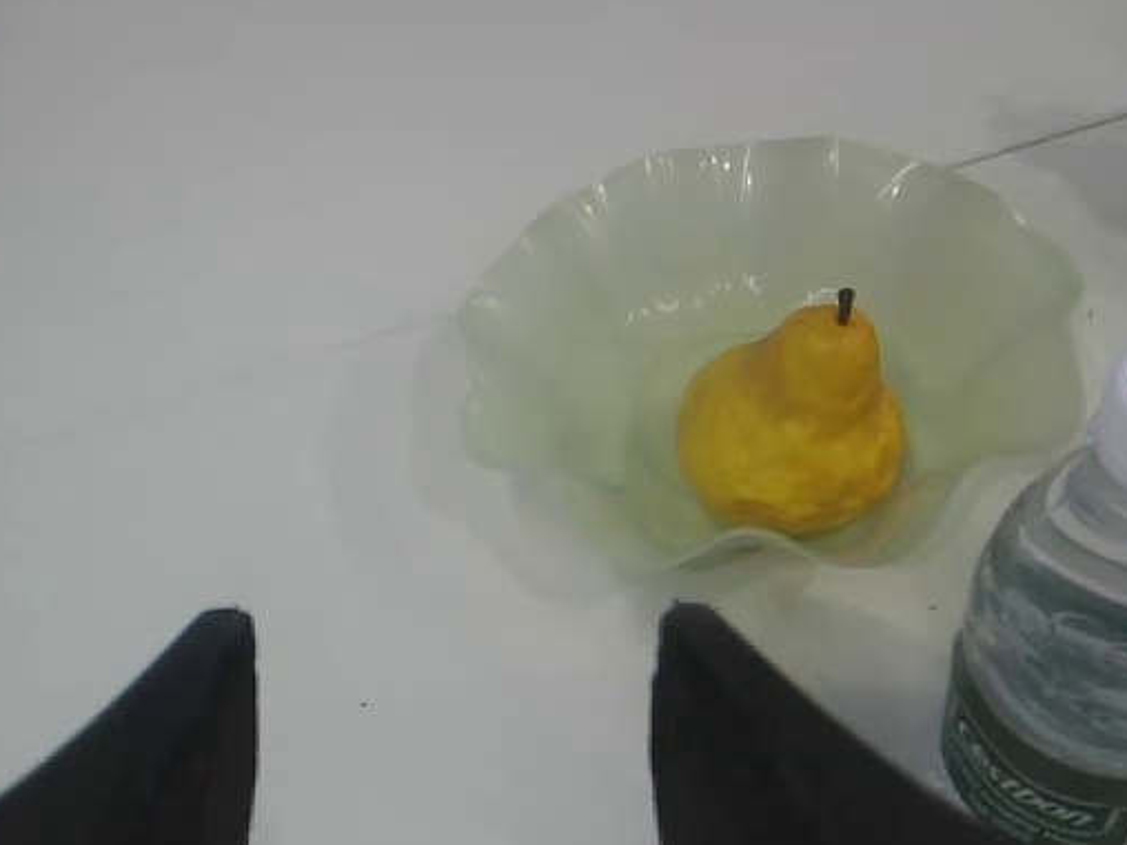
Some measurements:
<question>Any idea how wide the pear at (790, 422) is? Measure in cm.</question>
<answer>7.1</answer>
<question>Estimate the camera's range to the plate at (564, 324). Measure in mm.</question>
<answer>457</answer>
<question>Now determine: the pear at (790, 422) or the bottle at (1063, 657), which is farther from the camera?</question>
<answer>pear</answer>
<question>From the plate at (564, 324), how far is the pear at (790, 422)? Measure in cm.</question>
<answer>12.9</answer>
